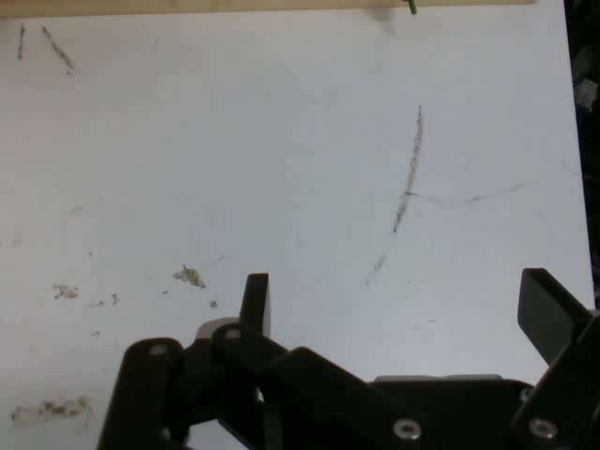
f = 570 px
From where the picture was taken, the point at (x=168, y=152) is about 380 mm away.
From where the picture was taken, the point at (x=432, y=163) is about 398 mm away.
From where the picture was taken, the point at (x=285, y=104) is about 400 mm away.
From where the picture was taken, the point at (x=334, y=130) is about 398 mm away.
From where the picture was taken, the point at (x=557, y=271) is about 382 mm away.
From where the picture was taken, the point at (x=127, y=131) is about 381 mm away.
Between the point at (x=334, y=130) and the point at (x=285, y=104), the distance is 39 mm.
